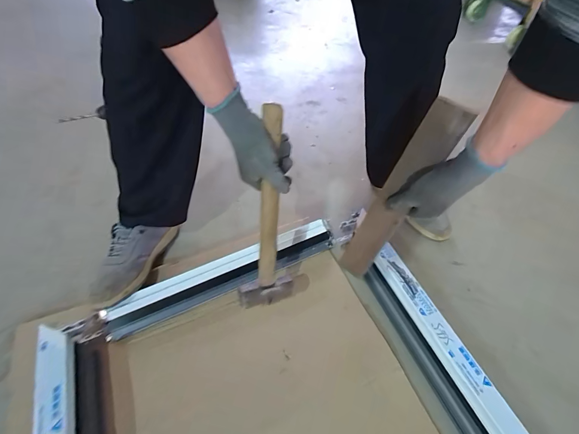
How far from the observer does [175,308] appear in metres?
0.643

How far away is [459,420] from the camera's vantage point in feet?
1.678

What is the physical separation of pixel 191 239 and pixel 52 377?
37.9 cm

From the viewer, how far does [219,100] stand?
0.381 metres

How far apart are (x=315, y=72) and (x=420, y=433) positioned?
1412 millimetres

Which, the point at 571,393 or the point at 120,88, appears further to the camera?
the point at 571,393

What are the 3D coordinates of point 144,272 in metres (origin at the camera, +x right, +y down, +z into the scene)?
(-0.329, 0.125, 0.660)

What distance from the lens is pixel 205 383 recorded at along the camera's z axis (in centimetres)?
62.8

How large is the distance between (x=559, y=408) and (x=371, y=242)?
0.718m

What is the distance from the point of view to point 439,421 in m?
0.522

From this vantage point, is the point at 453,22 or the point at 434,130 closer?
the point at 434,130

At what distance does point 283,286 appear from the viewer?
0.550 metres

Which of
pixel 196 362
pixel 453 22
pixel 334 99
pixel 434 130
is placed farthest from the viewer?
pixel 334 99

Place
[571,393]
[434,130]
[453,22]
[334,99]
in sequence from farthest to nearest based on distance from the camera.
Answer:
[334,99], [571,393], [453,22], [434,130]

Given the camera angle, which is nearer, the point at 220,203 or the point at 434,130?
the point at 434,130

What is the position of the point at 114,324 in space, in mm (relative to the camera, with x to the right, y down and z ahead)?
(-365, 225, 607)

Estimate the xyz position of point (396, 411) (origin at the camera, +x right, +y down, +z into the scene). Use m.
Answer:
(0.197, 0.359, 0.537)

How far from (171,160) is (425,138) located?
1.510ft

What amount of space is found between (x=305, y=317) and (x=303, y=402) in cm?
16.9

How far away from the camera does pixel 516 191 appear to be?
1.072 meters

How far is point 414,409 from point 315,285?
1.002 ft

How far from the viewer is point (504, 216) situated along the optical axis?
3.561 feet

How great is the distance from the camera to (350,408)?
55.2 centimetres
